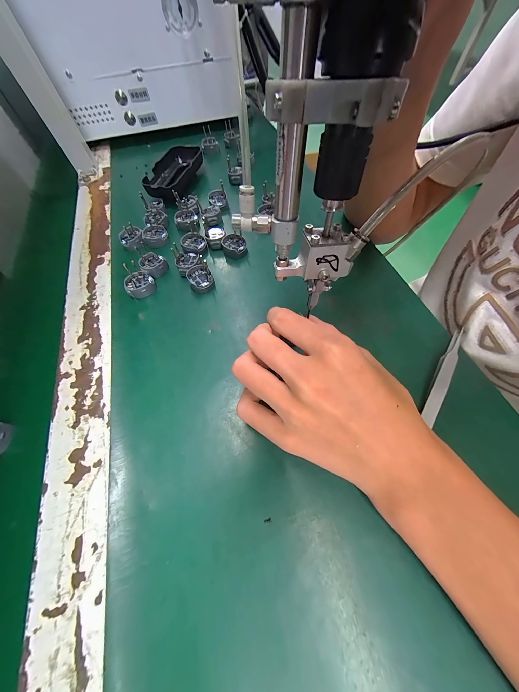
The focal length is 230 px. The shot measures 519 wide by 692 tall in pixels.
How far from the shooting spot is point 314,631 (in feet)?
0.40

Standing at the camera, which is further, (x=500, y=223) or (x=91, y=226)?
(x=91, y=226)

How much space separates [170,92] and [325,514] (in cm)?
60.7

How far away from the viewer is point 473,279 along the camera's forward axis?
0.23 metres

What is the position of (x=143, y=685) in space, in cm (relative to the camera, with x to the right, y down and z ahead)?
(-5.7, 16.6, 11.2)

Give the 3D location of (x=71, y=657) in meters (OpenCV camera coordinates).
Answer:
(-0.101, 0.167, 0.123)

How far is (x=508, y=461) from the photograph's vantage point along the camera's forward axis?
16.2 cm

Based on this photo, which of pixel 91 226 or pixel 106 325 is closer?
pixel 106 325

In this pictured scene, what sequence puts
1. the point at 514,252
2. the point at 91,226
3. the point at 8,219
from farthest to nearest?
the point at 8,219 → the point at 91,226 → the point at 514,252

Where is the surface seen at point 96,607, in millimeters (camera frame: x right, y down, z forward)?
(-94, 150, 131)

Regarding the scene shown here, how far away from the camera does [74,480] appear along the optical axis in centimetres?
16.3

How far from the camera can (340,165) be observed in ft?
0.36

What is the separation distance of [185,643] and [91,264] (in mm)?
332

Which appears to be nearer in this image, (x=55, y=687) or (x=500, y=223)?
(x=55, y=687)

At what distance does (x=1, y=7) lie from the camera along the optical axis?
9.89 inches

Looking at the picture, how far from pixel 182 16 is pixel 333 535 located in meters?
0.62

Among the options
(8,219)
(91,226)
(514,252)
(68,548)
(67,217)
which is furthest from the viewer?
(8,219)

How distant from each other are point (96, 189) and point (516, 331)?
0.56 metres

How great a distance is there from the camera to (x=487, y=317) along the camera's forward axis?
22.8cm

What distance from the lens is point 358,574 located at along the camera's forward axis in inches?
5.17

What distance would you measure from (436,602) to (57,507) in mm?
237

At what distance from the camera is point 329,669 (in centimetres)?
11.4

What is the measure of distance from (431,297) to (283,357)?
273 mm
